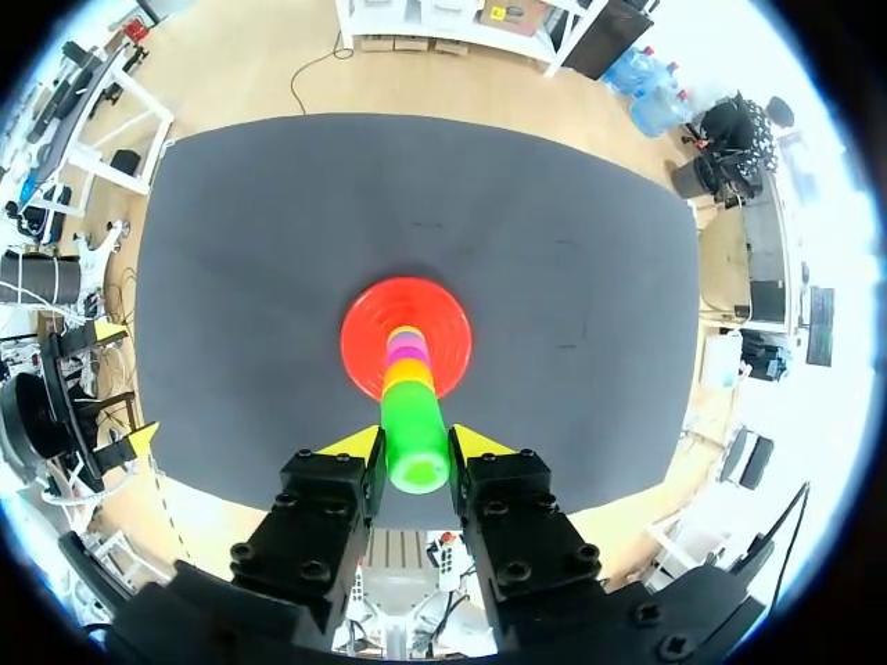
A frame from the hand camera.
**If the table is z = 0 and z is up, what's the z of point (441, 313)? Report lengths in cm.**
approximately 2.1 centimetres

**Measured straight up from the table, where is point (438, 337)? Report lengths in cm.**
approximately 2.1 centimetres

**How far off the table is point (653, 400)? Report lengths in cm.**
approximately 0.0 centimetres

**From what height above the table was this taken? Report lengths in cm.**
approximately 39.0 centimetres

